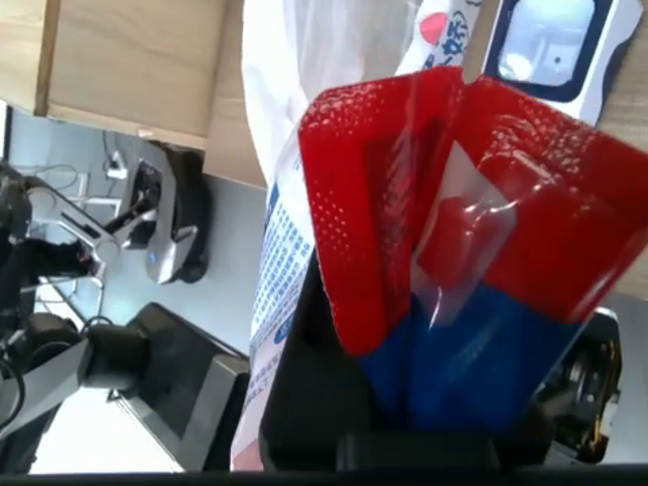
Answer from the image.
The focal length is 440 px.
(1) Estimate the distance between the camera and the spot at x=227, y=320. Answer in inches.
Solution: Roughly 77.5 inches from the viewpoint.
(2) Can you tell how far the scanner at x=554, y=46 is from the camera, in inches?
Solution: 13.2 inches, roughly.
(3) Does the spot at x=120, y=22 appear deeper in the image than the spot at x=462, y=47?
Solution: Yes.
